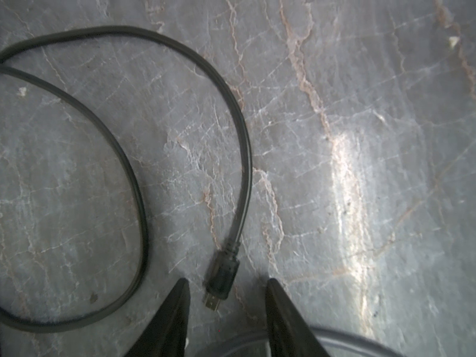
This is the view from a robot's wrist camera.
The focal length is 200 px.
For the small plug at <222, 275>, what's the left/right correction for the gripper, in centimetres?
0.1 centimetres to the left.
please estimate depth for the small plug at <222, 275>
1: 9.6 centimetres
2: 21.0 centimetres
1: 9.6 centimetres
